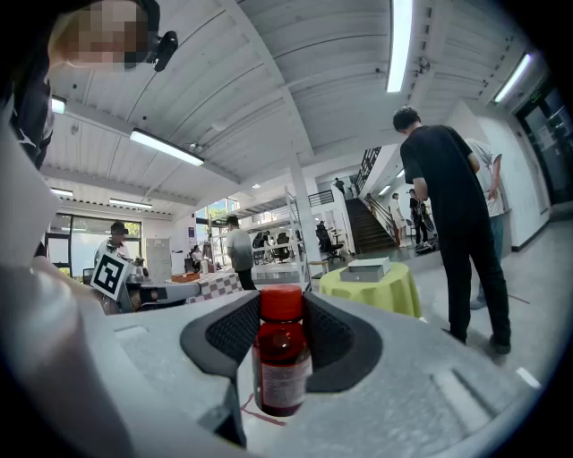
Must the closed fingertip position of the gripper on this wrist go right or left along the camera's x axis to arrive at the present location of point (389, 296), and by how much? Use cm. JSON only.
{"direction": "right", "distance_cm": 51.3}

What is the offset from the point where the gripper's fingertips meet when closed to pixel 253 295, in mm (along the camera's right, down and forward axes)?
(-15, -2, -16)

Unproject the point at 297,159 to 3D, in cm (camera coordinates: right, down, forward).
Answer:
(28.1, -142.3, 271.9)

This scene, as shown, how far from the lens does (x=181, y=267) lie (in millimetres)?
4280

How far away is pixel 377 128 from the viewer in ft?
6.596

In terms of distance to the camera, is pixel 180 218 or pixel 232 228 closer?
pixel 232 228

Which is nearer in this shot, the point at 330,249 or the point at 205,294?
the point at 205,294

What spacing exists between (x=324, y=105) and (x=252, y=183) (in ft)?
7.426

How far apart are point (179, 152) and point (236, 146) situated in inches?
39.36

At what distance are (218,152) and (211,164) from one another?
0.389 meters

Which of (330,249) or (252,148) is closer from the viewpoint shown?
(252,148)

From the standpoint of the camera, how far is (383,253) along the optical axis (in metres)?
2.905

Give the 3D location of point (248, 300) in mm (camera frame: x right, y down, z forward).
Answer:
(-24, 50, 83)

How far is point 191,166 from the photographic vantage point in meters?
2.347

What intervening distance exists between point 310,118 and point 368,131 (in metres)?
1.305

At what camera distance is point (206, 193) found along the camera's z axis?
361.4cm

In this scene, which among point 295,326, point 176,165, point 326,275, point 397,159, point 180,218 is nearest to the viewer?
point 295,326

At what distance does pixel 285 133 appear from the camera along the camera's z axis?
6.864 ft

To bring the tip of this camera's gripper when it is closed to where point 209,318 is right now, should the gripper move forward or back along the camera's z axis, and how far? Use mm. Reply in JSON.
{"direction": "back", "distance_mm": 51}

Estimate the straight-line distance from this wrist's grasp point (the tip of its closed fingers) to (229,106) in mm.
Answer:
2176

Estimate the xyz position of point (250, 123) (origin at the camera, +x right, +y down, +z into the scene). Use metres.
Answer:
(-0.522, -1.557, 1.741)

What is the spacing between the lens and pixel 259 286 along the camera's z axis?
9.360 feet

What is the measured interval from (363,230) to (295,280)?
306.1 centimetres

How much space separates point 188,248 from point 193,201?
2286 mm

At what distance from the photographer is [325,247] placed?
353.7 centimetres

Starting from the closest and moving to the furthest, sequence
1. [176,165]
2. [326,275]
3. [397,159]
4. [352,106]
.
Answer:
[326,275]
[352,106]
[176,165]
[397,159]

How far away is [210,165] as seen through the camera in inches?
96.39
